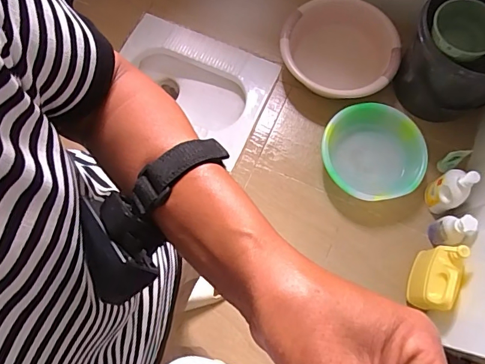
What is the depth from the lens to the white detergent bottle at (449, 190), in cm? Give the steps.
Edges: (427, 206), (478, 172)
Physical size across the view ≈ 16.7 cm
Size in the image = √((478 - 427)² + (206 - 172)²) = 61 px
Focal length ≈ 420 px
Distance = focal length × physical size / size in the image = 420 × 16.7 / 61 = 115.0 cm
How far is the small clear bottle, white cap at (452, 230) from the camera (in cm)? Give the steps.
Edges: (427, 230), (478, 230)
Physical size across the view ≈ 13.3 cm
Size in the image = 478 - 427 = 51 px
Distance = focal length × physical size / size in the image = 420 × 13.3 / 51 = 109.5 cm
